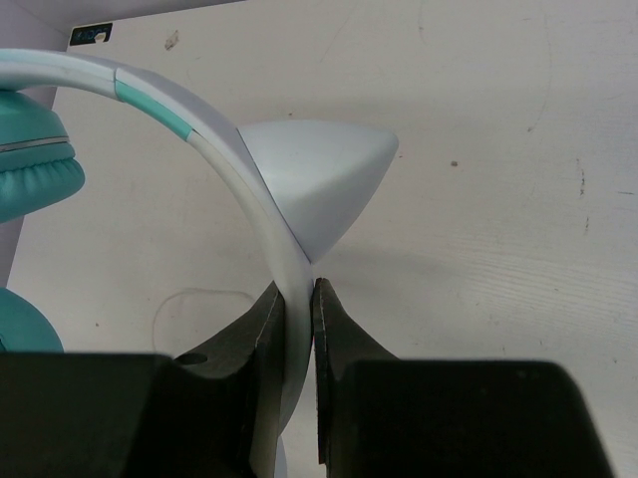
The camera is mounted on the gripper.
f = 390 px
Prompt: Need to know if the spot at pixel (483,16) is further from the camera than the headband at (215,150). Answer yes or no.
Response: yes

